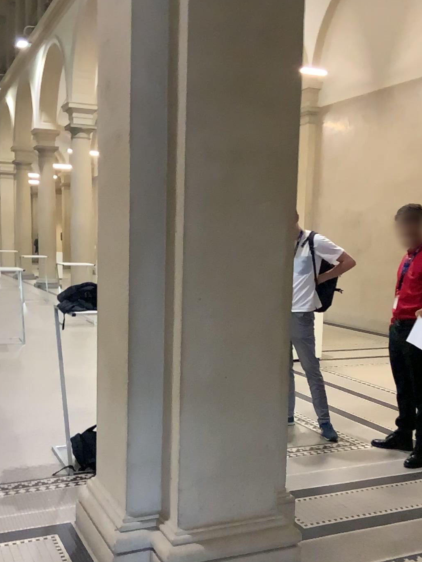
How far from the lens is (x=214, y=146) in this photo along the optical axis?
290 cm

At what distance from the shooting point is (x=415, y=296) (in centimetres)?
475

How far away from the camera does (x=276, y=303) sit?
321cm

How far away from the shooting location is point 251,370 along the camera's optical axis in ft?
10.0

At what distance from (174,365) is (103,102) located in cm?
134

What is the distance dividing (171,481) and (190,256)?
1.05m

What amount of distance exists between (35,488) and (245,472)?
1.62m

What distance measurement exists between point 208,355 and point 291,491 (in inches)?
63.1

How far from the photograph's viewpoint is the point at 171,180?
295cm

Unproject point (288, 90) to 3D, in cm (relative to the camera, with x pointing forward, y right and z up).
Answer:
(324, 37, 92)

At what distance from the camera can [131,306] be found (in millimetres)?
3129

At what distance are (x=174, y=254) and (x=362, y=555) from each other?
180cm

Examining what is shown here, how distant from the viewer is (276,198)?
3.19 metres

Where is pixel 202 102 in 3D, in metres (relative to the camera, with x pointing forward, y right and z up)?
(2.86, -0.04, 0.76)

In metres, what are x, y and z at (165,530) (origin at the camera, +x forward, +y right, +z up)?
(3.03, -0.21, -1.18)

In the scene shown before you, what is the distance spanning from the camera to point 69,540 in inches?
132

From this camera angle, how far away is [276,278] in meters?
3.22
